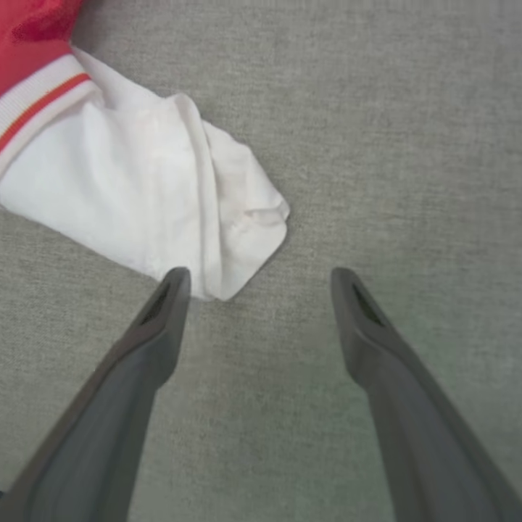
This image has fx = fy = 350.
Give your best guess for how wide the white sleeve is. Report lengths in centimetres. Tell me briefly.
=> Approximately 6.4 cm.
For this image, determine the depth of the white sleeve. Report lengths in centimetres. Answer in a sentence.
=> The camera is 12.2 cm from the white sleeve.
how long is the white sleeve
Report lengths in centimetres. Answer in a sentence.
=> That's around 9.1 cm.
